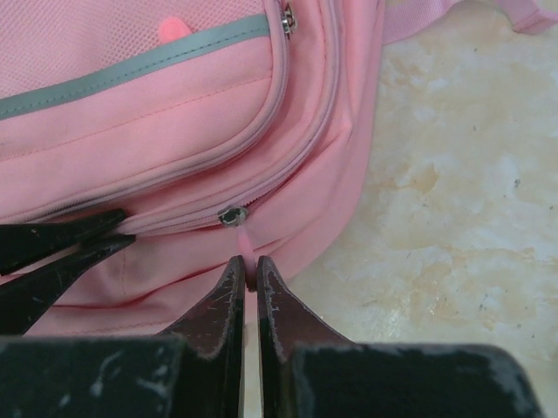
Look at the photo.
Let me know the depth of the beige tabletop at [505, 174].
A: 250 millimetres B: 141 millimetres

A

The metal slider at [231, 215] vs the spot at [404, 334]: is the first one nearer the camera?
A: Yes B: No

A

Distance between the student bag at [69, 131] and the spot at [119, 100] please
A: 55 millimetres B: 28 millimetres C: 14 millimetres

B

More than 70 millimetres between the camera and the student bag at [69, 131]?
A: No B: Yes

B

Let me check the distance from the beige tabletop at [505, 174] to the spot at [311, 55].
A: 38 millimetres B: 78 millimetres C: 157 millimetres D: 19 millimetres

C

Looking at this photo, what's the depth of the spot at [248, 147]?
A: 176 millimetres B: 101 millimetres

A

What's the 3D distance the spot at [404, 334] to the metal slider at [231, 215]?
A: 51 millimetres B: 86 millimetres C: 146 millimetres D: 246 millimetres

C

